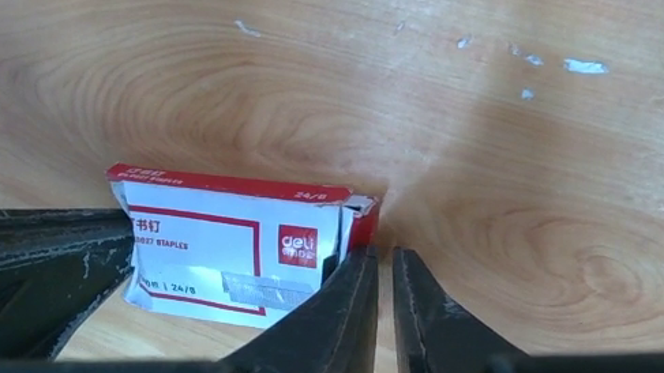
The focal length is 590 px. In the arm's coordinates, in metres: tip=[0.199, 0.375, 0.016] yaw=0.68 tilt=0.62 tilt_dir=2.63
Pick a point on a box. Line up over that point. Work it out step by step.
Box: at (246, 240)
Going straight down, the gripper lands at: (372, 256)
Offset right in the picture ≈ -0.029 m
Offset up in the picture ≈ 0.008 m
Picture right, in the arm's axes = (cos(yaw), sin(yaw)) = (cos(0.68), sin(0.68)) = (0.778, 0.629)
Picture up, in the arm's axes = (-sin(yaw), cos(yaw)) = (-0.629, 0.778)
Move = offset right × picture right + offset up × picture up = -0.029 × (0.778, 0.629) + 0.008 × (-0.629, 0.778) = (-0.028, -0.012) m
Target = tip + move = (0.199, 0.375) + (-0.028, -0.012) = (0.171, 0.363) m
Length of the move = √((-0.028)² + (-0.012)²) = 0.030 m
Lined up already (within 0.02 m)? 0.030 ≥ 0.02, so no
